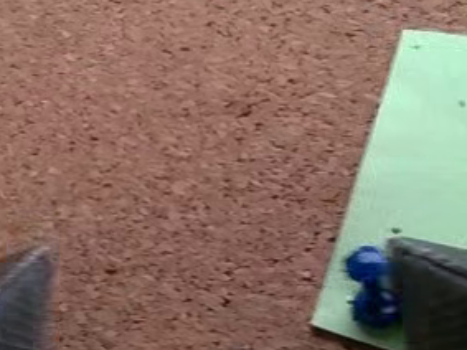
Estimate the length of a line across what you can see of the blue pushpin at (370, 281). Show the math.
Actual size ≈ 1.3 cm
Endpoints: (365, 246), (377, 329)
Size in pixels = √((377 - 365)² + (329 - 246)²) = 84 px
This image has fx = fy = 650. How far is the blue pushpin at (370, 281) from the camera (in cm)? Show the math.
Distance from the camera = focal length · actual size / size in pixels = 650 · 1.3 / 84 = 10.1 cm
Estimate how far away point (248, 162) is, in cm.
12.5
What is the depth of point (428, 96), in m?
0.127
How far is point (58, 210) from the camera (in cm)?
12.4
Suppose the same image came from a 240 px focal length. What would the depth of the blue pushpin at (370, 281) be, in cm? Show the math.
Distance from the camera = focal length · actual size / size in pixels = 240 · 1.3 / 84 = 3.7 cm
